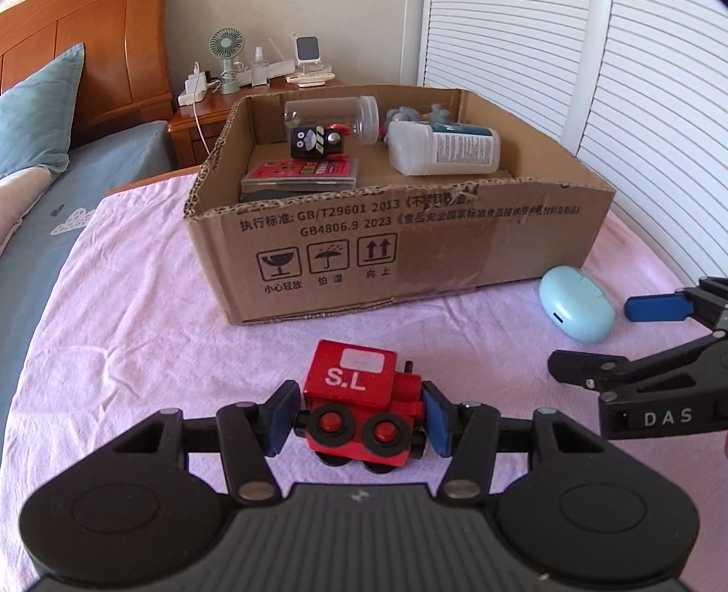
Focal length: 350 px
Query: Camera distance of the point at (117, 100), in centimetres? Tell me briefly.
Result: Around 69.4 centimeters.
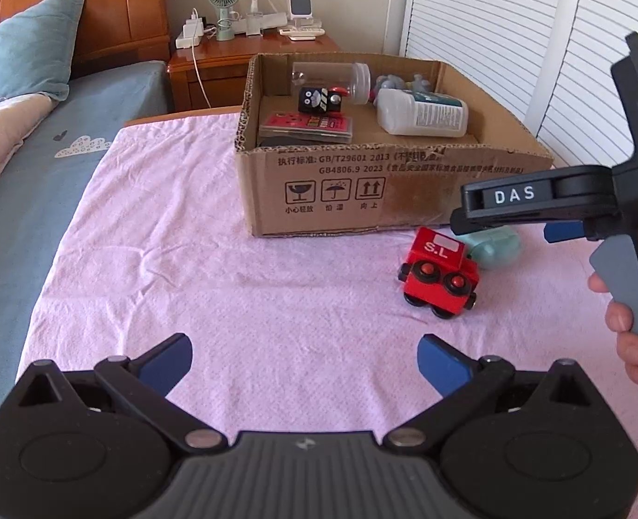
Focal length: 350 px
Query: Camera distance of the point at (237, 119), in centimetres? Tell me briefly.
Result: Around 38.1 centimeters.
